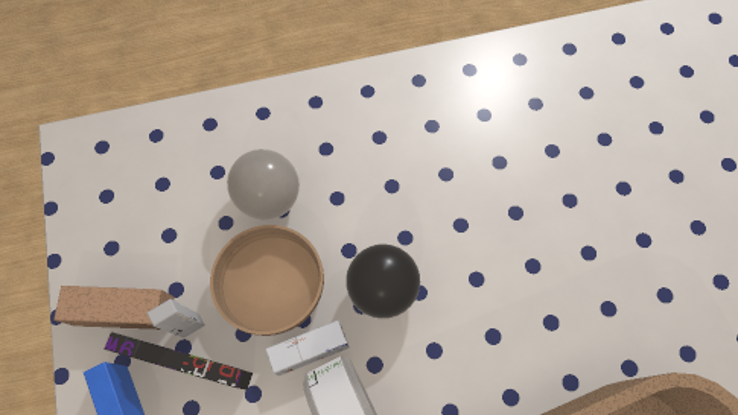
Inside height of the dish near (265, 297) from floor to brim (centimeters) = 1.7
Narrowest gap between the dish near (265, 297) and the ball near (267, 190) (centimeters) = 0.5
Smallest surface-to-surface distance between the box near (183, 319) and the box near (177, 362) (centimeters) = 1.1
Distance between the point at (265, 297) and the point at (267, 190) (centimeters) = 8.6
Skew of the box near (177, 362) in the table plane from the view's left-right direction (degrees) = 16
